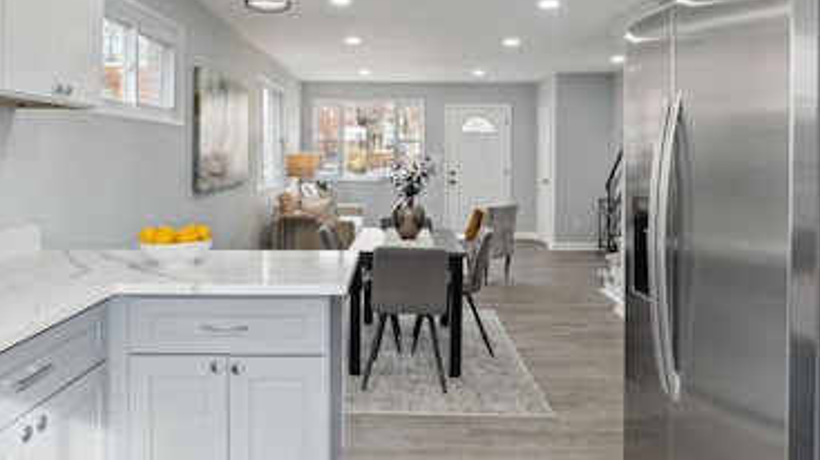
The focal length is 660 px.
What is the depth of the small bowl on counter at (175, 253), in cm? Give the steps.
Endpoints: (140, 252), (210, 248)
True size ≈ 27.2 cm
Size in the image = √((210 - 140)² + (252 - 248)²) = 70 px
Distance = focal length × true size / size in the image = 660 × 27.2 / 70 = 256.5 cm
